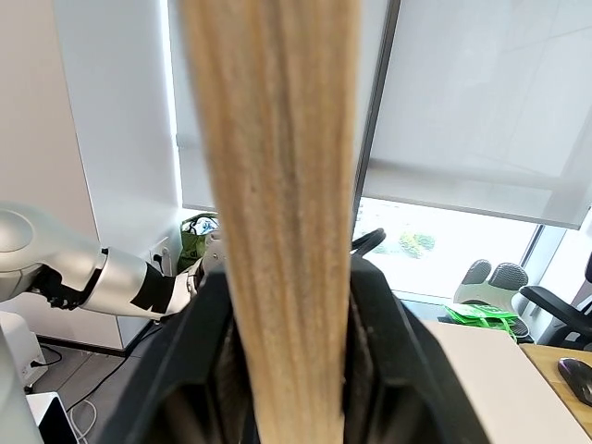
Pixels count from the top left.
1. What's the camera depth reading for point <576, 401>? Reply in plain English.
Approximately 49.8 centimeters.
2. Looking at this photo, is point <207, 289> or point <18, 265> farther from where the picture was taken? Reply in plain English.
Point <18, 265> is deeper.
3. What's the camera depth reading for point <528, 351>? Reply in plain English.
Maybe 60.9 centimeters.
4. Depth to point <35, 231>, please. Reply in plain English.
The depth is 27.5 centimeters.
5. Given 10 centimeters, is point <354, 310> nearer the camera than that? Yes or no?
yes
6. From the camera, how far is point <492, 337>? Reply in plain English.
Point <492, 337> sits about 63.2 centimeters away.
